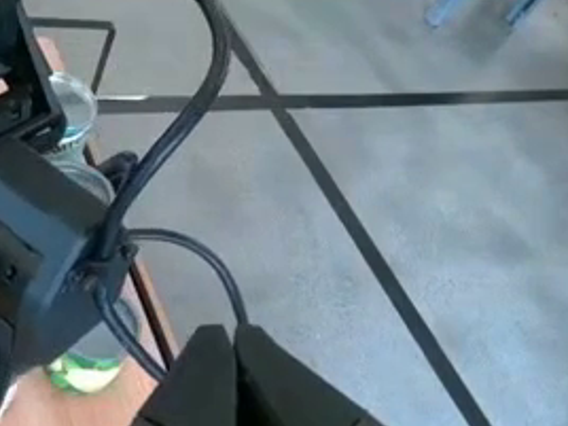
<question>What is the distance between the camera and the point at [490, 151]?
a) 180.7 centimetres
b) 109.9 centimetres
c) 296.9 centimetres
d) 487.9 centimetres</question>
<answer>c) 296.9 centimetres</answer>
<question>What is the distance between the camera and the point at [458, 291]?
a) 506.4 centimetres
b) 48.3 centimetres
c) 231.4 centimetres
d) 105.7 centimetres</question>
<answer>c) 231.4 centimetres</answer>
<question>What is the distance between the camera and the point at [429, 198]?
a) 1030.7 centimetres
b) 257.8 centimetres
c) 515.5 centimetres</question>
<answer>b) 257.8 centimetres</answer>
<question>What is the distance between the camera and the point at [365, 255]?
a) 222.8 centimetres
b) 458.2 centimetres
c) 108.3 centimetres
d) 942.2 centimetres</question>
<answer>a) 222.8 centimetres</answer>
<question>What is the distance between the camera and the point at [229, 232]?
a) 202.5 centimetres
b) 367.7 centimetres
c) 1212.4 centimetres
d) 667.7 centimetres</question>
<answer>a) 202.5 centimetres</answer>
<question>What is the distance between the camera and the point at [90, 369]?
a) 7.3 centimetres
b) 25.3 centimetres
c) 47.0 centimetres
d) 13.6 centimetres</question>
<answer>c) 47.0 centimetres</answer>
